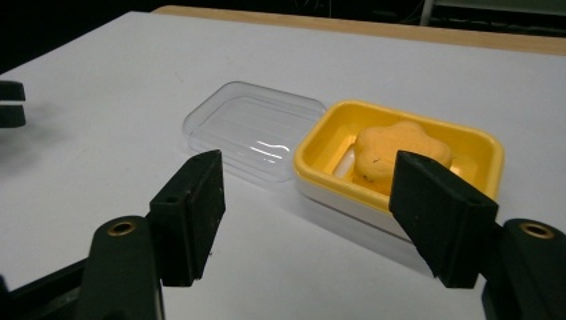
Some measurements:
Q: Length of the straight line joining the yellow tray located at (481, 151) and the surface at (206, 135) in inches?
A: 9.6
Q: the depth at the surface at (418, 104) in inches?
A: 11.4
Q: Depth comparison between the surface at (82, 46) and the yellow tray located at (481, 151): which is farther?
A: surface at (82, 46)
